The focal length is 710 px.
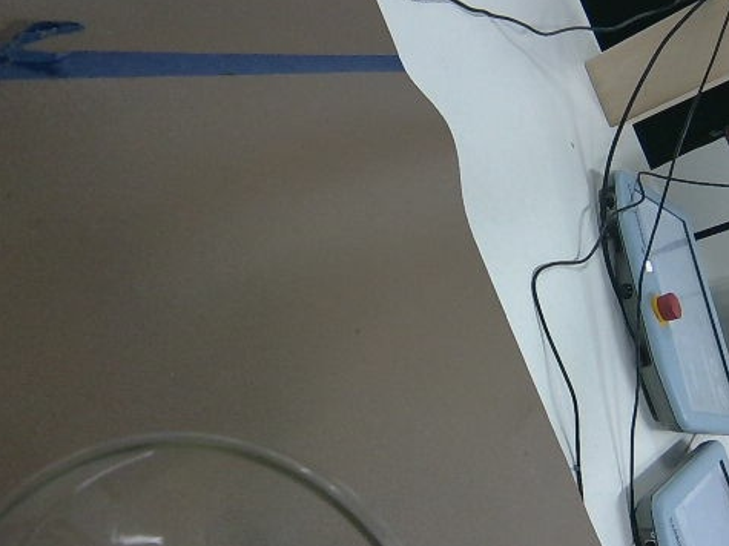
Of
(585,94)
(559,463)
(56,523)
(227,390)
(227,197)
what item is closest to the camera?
(56,523)

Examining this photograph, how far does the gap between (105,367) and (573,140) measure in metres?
0.683

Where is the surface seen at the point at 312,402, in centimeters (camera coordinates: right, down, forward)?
(-1.9, 4.8, 26.8)

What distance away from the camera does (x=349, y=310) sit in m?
0.297

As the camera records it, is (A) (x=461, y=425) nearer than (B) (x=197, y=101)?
No

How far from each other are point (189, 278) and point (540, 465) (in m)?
0.213

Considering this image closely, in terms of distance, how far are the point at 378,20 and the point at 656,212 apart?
540 mm

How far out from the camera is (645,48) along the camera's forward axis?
0.829 meters

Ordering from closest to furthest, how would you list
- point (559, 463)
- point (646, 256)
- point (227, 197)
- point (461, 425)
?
point (227, 197), point (461, 425), point (559, 463), point (646, 256)

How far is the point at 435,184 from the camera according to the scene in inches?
14.67

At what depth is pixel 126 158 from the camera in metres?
0.243

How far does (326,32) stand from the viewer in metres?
0.345

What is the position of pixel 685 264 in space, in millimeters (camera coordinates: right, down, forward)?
(386, -10, 845)

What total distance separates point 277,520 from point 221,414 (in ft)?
0.132

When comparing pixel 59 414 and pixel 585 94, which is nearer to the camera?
pixel 59 414

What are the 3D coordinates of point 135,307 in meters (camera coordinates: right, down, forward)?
(-0.072, 0.011, 0.228)

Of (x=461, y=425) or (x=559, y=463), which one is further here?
(x=559, y=463)

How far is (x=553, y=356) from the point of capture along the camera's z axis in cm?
61.5

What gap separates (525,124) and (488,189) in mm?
133

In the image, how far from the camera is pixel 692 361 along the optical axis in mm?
760

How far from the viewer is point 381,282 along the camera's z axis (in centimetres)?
31.7

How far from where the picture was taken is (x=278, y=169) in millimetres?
293

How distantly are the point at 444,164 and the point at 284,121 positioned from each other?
0.365 feet
